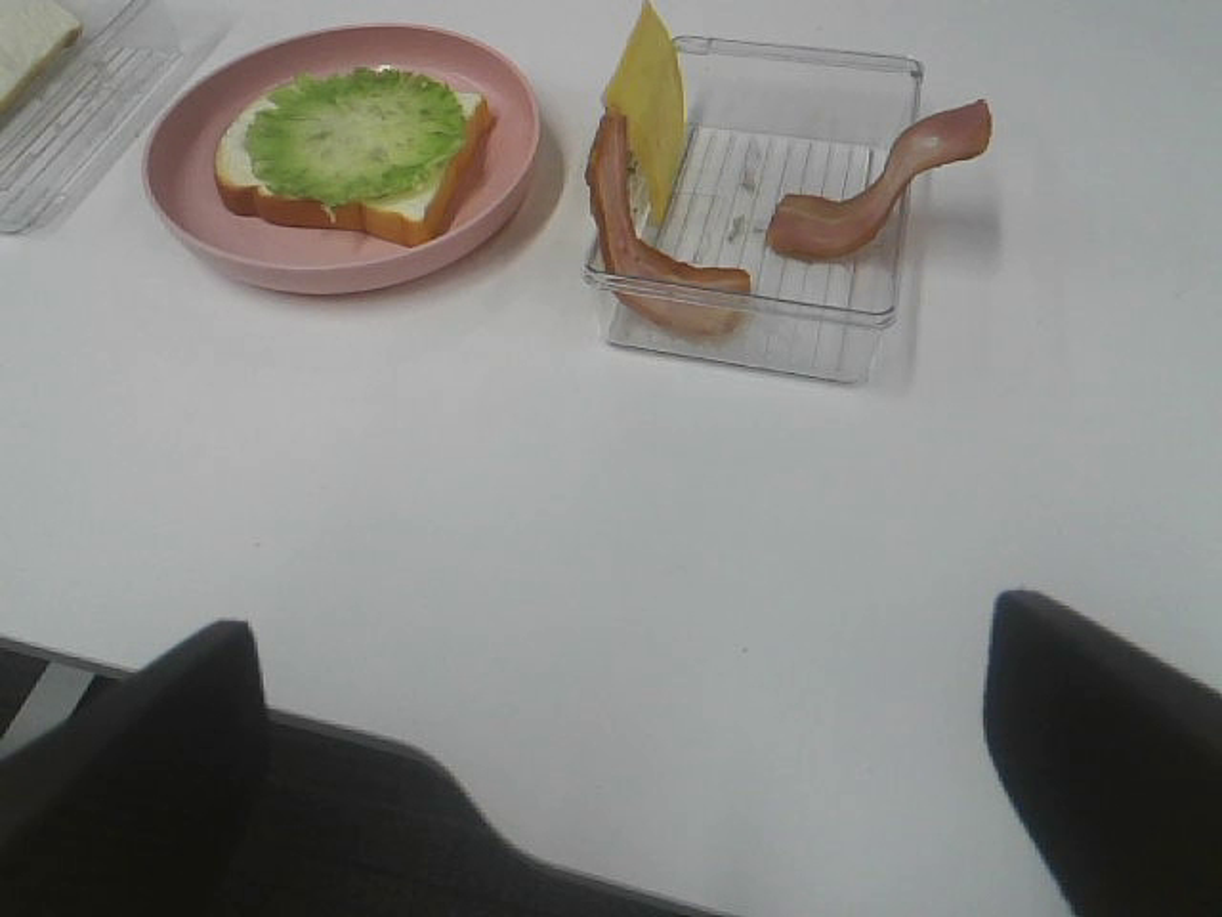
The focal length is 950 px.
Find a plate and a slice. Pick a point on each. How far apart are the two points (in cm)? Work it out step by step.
Plate: at (256, 253), depth ≈ 47.7 cm
Slice: at (367, 151), depth ≈ 47.8 cm
Difference across the image ≈ 7.5 cm
Depth difference = 47.8 - 47.7 = 0.1 cm
Straight-line distance = √(difference across the image² + depth difference²) = √(7.5² + 0.1²) = 7.5 cm
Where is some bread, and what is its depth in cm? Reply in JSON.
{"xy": [409, 218], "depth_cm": 46.2}
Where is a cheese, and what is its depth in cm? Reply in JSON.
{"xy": [646, 85], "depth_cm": 45.2}
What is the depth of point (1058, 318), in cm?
43.7
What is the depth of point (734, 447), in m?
0.401
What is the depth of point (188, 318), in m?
0.460
